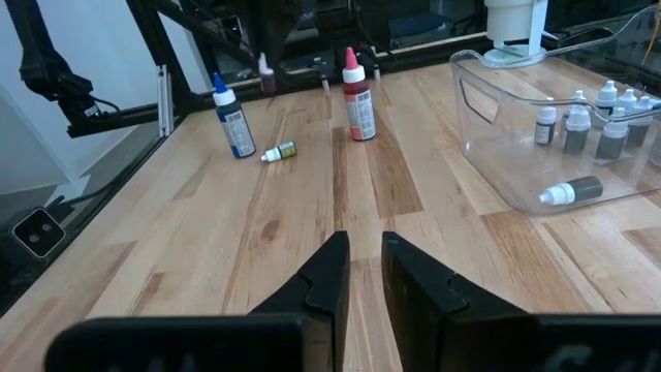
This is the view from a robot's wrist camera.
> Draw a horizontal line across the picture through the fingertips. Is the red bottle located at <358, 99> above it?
yep
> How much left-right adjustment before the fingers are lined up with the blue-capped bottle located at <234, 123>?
left 5.8 inches
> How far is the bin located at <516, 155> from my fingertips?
9.9 inches
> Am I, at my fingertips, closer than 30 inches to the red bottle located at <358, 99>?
yep
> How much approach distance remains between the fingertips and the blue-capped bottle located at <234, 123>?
14.7 inches
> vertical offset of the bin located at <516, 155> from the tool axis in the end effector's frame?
down 0.9 inches
